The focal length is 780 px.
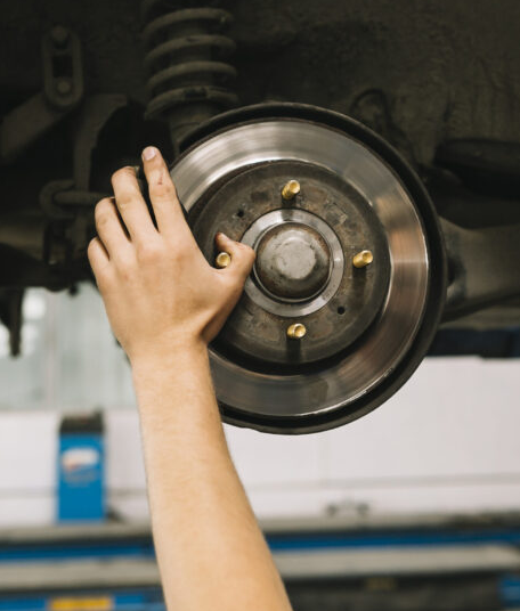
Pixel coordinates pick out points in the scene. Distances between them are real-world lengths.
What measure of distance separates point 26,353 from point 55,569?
1282 millimetres

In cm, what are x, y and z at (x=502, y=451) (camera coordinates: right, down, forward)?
(133, 80, 428)

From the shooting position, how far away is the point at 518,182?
3.24ft

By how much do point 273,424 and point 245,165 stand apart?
9.2 inches

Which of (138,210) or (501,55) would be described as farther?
(501,55)

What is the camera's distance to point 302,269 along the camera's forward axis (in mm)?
651

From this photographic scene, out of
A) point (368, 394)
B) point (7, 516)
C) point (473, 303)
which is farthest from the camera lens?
point (7, 516)

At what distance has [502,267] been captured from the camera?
87cm

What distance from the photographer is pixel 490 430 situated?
14.0 feet

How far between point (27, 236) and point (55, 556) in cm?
280

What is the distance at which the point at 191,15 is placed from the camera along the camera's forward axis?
0.84 metres

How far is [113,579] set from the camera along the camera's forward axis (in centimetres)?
323

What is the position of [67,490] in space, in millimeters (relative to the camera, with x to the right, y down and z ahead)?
(-946, 912, 3849)

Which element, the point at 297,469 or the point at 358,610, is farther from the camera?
the point at 297,469

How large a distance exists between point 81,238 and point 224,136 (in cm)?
31

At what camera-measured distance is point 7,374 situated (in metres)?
4.19

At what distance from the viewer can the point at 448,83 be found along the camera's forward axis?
3.33ft

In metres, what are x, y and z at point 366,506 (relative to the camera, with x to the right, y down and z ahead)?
(0.56, 1.07, 4.14)

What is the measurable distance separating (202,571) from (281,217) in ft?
1.05

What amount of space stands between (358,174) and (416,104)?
33cm

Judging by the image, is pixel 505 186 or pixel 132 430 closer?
pixel 505 186

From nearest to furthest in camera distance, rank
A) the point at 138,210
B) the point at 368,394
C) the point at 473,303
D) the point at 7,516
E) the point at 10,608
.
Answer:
the point at 138,210
the point at 368,394
the point at 473,303
the point at 10,608
the point at 7,516

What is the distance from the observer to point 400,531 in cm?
371
